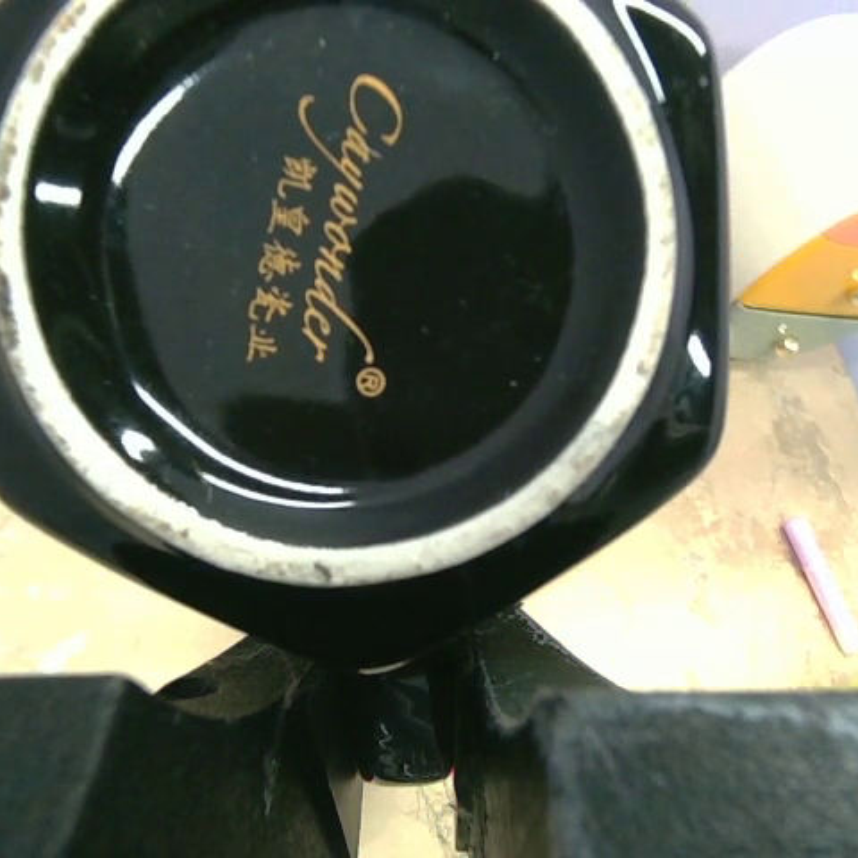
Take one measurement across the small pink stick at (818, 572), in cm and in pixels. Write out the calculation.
Actual size ≈ 12.3 cm
Endpoints: (792, 518), (857, 653)
Size in the image = √((857 − 792)² + (653 − 518)²) = 150 px
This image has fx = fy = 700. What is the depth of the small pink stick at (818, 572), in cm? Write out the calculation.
Distance = focal length × actual size / size in the image = 700 × 12.3 / 150 = 57.4 cm
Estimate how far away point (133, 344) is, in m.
0.076
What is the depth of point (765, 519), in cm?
61.2
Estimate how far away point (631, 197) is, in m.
0.070
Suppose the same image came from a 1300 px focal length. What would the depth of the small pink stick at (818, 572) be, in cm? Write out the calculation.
Distance = focal length × actual size / size in the image = 1300 × 12.3 / 150 = 106.6 cm
